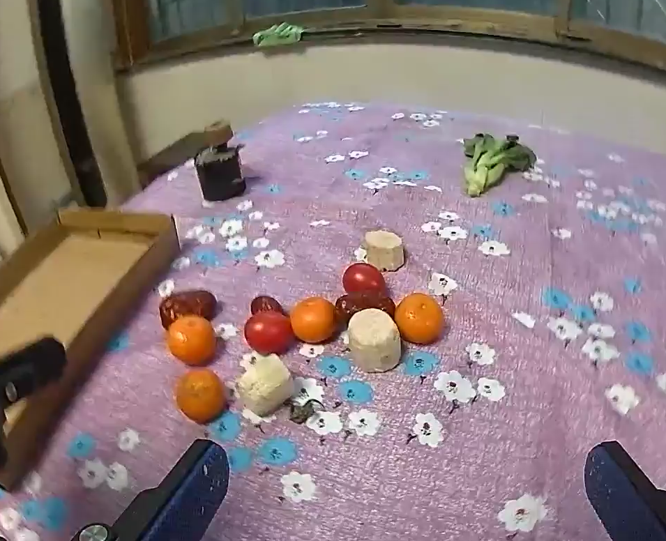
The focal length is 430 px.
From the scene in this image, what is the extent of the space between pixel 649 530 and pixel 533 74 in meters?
1.37

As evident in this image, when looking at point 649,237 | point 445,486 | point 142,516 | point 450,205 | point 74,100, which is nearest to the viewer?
point 142,516

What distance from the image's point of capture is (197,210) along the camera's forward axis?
535 mm

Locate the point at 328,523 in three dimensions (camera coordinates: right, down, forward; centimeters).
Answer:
(-0.7, 13.3, 19.9)

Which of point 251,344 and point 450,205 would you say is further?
point 450,205

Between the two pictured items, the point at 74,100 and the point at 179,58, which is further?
the point at 179,58

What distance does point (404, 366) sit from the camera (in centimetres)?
27.5

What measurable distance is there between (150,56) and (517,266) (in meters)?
2.19

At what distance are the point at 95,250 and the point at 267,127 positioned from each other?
1.313 ft

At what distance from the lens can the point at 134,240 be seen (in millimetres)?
457

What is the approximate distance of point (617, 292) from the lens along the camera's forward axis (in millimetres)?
285

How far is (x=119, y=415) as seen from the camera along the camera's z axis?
28.8 cm

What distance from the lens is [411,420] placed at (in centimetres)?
24.1

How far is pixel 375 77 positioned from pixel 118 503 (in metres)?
1.44

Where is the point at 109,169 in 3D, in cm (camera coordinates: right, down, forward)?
(-108.4, -49.9, 182.4)

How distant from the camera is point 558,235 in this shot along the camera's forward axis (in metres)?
0.36

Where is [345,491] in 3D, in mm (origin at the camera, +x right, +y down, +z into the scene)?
(4, 120, 212)

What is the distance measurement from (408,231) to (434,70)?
1098 mm

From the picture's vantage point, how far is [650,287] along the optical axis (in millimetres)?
281

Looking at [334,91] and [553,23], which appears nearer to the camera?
[553,23]

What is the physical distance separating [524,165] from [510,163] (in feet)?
0.06

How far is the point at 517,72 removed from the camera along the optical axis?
3.753 feet

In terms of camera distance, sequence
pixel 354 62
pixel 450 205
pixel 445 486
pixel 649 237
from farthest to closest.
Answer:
pixel 354 62
pixel 450 205
pixel 649 237
pixel 445 486
